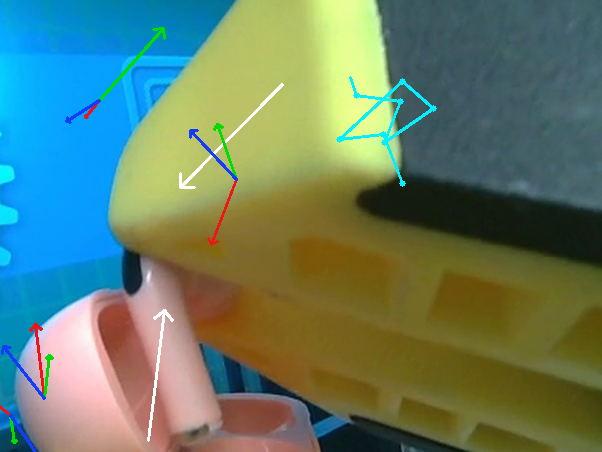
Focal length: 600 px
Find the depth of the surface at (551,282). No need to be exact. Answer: approx. 43 millimetres
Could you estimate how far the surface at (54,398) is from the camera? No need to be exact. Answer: approx. 61 millimetres
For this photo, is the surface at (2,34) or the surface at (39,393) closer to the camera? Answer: the surface at (39,393)
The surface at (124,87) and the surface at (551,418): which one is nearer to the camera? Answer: the surface at (551,418)
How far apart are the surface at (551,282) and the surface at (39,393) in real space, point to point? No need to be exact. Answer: approx. 52 millimetres
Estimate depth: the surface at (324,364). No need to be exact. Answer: approx. 76 millimetres
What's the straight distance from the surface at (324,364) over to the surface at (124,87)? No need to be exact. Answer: approx. 566 millimetres
